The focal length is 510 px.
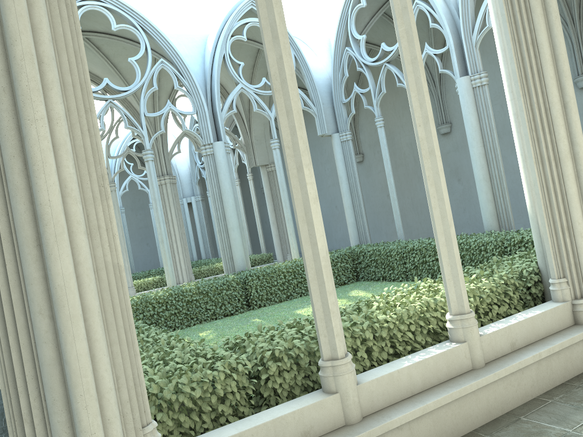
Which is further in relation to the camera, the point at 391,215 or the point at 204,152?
the point at 391,215

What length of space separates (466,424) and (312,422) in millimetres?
1281

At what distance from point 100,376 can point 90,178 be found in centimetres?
107

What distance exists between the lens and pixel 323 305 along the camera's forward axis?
3536mm

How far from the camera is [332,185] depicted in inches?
881

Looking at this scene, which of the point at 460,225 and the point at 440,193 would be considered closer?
the point at 440,193

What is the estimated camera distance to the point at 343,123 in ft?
46.2

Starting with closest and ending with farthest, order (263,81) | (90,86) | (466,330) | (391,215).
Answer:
(90,86)
(466,330)
(263,81)
(391,215)

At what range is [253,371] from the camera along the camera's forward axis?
383 centimetres

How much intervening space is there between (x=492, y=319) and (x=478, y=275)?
513mm

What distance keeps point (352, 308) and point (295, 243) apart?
27.4ft

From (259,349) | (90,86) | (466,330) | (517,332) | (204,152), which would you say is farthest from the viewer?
(204,152)

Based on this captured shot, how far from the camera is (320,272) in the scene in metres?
3.53

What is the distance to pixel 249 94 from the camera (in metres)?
13.0

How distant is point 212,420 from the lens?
362 cm

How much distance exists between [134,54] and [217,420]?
13.3 metres

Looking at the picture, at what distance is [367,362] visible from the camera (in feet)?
13.4

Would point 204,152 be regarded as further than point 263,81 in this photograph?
No

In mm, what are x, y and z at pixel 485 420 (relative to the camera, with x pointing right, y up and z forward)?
(1496, -1557, 3913)

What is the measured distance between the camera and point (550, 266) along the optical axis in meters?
4.91

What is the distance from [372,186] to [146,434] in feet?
58.3

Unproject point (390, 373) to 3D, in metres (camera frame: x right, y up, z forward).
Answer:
(0.72, -1.13, 3.71)

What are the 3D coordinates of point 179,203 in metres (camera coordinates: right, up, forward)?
(-3.66, 0.49, 16.56)
